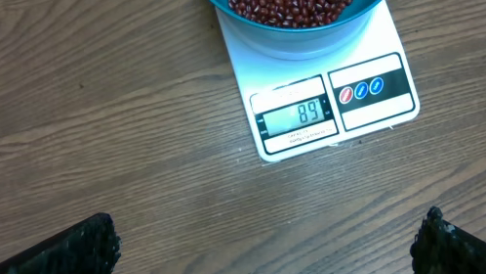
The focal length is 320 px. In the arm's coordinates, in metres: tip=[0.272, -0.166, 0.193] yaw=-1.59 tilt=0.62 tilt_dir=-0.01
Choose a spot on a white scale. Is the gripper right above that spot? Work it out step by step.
White scale: pixel (324, 99)
Where the gripper would land: (272, 191)
Gap right in the image ~ 0.045 m
Gap up in the image ~ 0.082 m
Image right, in the arm's axes = (cos(yaw), sin(yaw)) = (cos(-1.59), sin(-1.59)) = (-0.019, -1.000)
Image up, in the arm's axes = (-sin(yaw), cos(yaw)) = (1.000, -0.019)
Move = gap right * image right + gap up * image up = 0.045 * (-0.019, -1.000) + 0.082 * (1.000, -0.019) = (0.081, -0.047) m
Target = tip + move = (0.272, -0.166) + (0.081, -0.047) = (0.353, -0.213) m
Distance to move = sqrt(0.081**2 + (-0.047)**2) = 0.094 m
Lined up (within 0.02 m)? 0.094 >= 0.02, so no
